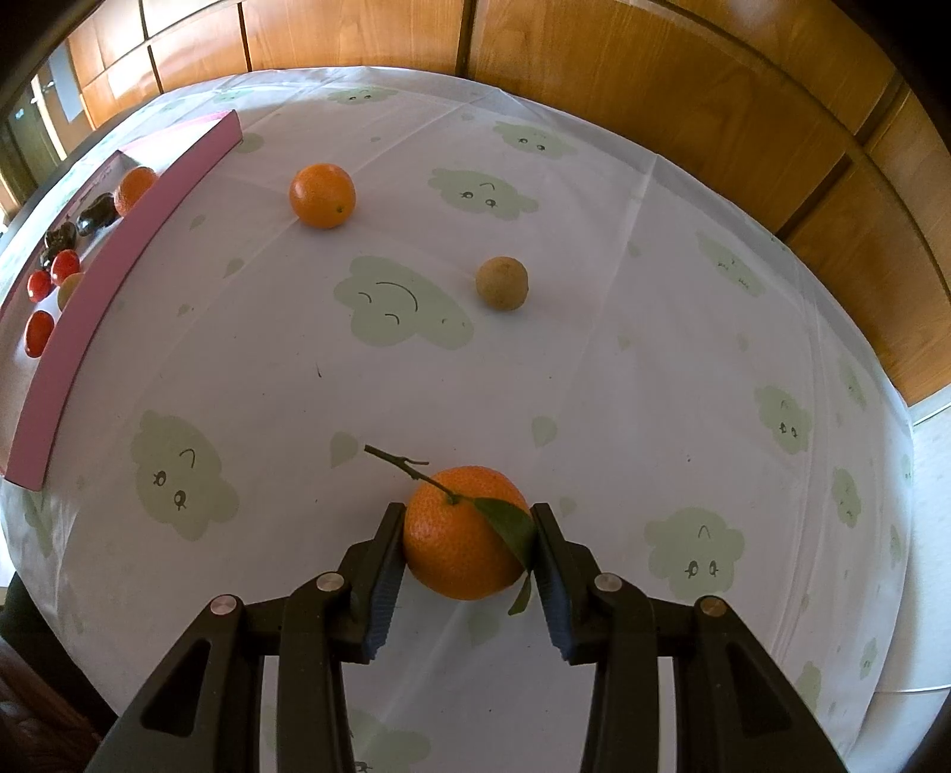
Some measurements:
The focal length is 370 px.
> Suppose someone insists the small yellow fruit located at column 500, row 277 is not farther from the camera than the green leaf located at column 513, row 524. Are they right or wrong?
Wrong
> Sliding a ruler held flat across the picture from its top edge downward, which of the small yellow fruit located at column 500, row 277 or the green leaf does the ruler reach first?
The small yellow fruit
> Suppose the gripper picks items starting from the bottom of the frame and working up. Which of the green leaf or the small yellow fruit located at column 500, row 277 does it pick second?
The small yellow fruit
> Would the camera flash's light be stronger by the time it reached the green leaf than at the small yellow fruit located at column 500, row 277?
Yes
